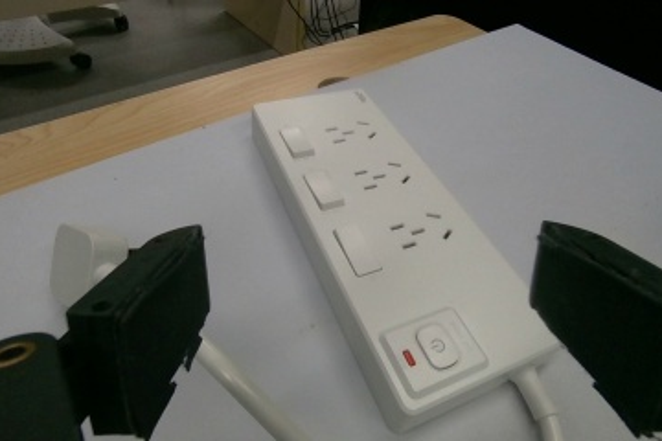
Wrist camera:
Q: the power strip, width
(in centimetres)
A: 8.8 centimetres
Q: Checking: how far is the power strip from my camera right now (centimetres)?
A: 17.0 centimetres
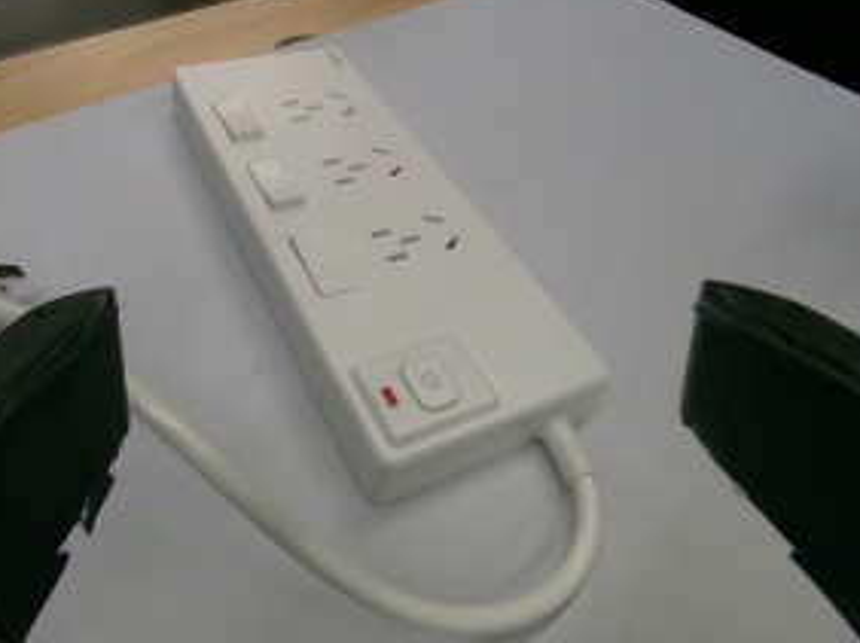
Q: Checking: how far is the power strip from my camera right now (centimetres)?
A: 20.8 centimetres
